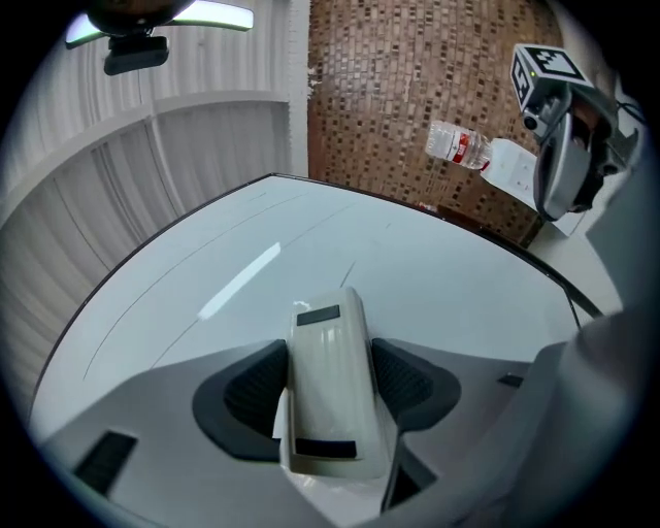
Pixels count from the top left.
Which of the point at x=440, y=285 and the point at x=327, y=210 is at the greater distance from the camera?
the point at x=327, y=210
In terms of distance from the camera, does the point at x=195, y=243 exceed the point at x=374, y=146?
no
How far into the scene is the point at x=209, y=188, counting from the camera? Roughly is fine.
roughly 1.27 metres
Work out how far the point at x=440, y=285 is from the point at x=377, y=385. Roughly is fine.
roughly 0.17 metres
